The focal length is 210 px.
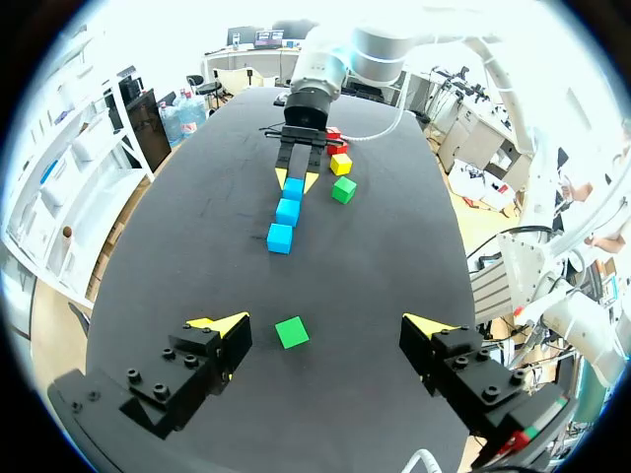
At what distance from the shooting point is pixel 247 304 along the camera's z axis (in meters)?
0.253

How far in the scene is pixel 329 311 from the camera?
265mm

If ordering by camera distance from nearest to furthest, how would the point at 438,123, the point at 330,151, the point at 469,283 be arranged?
the point at 469,283
the point at 330,151
the point at 438,123

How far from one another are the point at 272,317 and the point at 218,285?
0.090 metres

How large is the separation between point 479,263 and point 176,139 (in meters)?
2.683

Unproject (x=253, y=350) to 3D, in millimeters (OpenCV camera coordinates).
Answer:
(-89, 137, 225)

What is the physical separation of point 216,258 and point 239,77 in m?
1.925

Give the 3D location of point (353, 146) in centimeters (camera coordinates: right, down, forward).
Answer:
(6.9, -23.0, 46.3)

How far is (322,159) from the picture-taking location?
0.421 metres

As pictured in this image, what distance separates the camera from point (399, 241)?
1.111 ft

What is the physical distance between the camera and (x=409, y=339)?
90mm

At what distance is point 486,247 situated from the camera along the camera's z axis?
4.102ft

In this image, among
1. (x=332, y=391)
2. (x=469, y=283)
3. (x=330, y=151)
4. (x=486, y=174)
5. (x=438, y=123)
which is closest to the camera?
(x=332, y=391)

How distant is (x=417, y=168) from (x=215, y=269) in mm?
487

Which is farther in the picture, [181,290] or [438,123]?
[438,123]

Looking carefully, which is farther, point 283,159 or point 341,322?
point 283,159

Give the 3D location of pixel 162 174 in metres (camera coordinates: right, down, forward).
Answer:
(-0.370, -0.151, 0.347)

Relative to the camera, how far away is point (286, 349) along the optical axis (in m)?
0.233

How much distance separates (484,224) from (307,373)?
203.3 centimetres

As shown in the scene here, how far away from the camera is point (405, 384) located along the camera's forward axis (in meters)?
0.220

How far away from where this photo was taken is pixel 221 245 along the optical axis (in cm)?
28.9

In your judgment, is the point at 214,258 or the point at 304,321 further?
the point at 214,258

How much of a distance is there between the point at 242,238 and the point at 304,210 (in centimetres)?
11.2
